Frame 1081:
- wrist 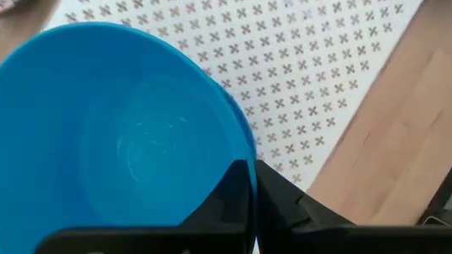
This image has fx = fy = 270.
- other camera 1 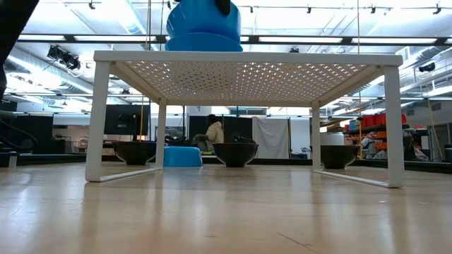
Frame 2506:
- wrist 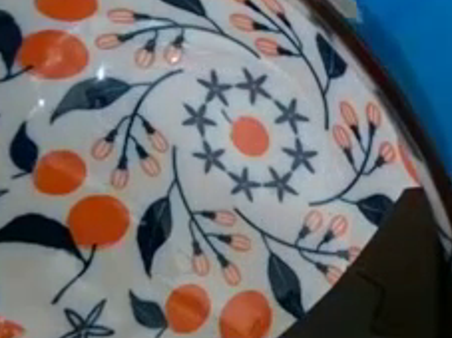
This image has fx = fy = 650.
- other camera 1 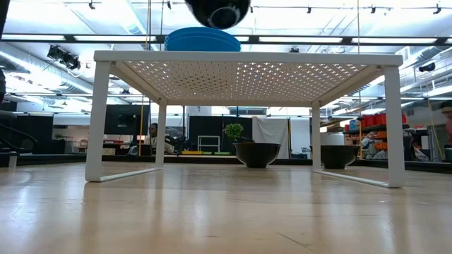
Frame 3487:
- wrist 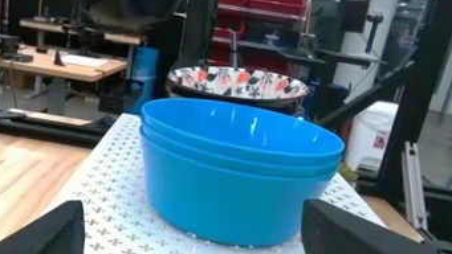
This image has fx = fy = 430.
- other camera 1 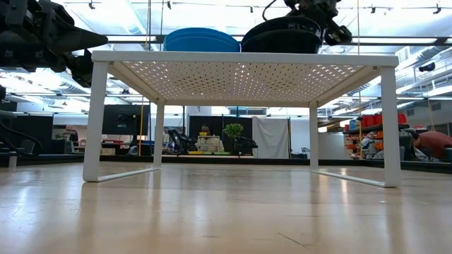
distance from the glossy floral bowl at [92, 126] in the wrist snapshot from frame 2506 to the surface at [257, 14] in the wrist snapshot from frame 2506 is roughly 5.5 cm
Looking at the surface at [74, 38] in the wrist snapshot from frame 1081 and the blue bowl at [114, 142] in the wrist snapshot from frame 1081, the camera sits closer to the surface at [74, 38] in the wrist snapshot from frame 1081.
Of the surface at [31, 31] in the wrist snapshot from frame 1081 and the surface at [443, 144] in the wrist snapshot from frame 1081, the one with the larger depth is the surface at [443, 144] in the wrist snapshot from frame 1081.
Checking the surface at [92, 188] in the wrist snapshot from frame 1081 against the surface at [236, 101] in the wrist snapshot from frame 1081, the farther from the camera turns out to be the surface at [236, 101] in the wrist snapshot from frame 1081.
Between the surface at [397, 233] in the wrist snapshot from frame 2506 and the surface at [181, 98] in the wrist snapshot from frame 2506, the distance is 7.7 cm.
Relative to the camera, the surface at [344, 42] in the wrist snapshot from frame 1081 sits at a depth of 19.8 cm.
